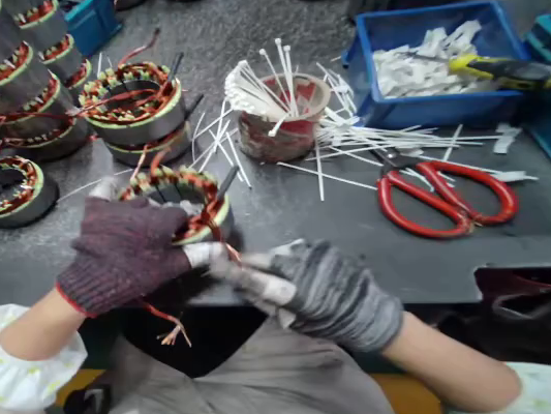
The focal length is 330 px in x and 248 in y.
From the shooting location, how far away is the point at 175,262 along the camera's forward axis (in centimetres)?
25.0

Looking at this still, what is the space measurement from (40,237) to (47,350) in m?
0.208

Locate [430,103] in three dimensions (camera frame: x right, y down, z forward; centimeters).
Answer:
(15.2, -14.5, 45.0)

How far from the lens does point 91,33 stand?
0.515 m

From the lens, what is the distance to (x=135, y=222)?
22.5 centimetres

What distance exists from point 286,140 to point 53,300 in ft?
1.056

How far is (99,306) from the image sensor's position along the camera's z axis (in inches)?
8.22

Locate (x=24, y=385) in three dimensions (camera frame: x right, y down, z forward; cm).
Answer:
(-17.8, 17.8, 18.9)

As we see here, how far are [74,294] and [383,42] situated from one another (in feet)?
1.934

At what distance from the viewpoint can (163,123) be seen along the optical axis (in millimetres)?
362

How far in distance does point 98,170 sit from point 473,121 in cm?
45.1

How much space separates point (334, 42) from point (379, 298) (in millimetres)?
497

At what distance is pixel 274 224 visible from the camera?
0.398 m

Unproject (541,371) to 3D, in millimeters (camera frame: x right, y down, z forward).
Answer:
(197, 175, 349)

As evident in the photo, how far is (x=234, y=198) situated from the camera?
406 mm

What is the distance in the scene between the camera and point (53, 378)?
21.2cm

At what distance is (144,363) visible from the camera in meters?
0.434
